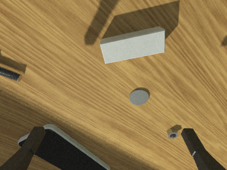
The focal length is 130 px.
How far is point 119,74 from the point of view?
0.131 meters

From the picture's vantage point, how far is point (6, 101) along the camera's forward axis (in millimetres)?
151

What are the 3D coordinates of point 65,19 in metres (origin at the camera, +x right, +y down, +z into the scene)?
(-0.039, -0.053, 0.104)

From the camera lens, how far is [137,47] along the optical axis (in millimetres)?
100

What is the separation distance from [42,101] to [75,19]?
101mm

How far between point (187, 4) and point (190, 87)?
80 millimetres

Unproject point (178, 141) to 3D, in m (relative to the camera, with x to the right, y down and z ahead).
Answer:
(0.098, 0.085, 0.193)

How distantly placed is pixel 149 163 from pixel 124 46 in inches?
8.57

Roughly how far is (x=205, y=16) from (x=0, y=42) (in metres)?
0.175

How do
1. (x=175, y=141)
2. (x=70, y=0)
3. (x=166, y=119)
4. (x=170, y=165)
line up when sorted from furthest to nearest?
(x=170, y=165) → (x=175, y=141) → (x=166, y=119) → (x=70, y=0)

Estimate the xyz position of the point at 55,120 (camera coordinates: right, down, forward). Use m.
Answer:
(-0.077, 0.047, 0.169)

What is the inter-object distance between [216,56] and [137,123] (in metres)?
0.113

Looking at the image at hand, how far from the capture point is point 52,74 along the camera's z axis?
0.131 m

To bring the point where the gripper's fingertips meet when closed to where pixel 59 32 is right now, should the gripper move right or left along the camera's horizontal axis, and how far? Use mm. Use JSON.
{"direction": "left", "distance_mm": 46}

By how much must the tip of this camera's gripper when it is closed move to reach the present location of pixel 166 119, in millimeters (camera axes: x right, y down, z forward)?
(68, 8, 64)

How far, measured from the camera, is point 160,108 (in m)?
0.156

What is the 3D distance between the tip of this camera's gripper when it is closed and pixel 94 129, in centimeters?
8.5

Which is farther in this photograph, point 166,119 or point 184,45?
point 166,119

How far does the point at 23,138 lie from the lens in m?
0.179

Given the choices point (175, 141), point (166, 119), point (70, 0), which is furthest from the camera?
point (175, 141)

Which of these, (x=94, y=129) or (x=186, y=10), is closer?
(x=186, y=10)

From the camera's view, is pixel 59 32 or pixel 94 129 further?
pixel 94 129

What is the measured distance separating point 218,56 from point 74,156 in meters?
0.226

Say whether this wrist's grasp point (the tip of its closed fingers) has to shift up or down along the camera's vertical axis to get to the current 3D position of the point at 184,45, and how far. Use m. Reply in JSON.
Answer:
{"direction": "up", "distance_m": 0.072}

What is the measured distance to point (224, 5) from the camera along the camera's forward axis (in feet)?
0.322

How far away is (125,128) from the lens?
0.177 m

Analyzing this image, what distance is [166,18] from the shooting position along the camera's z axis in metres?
0.103
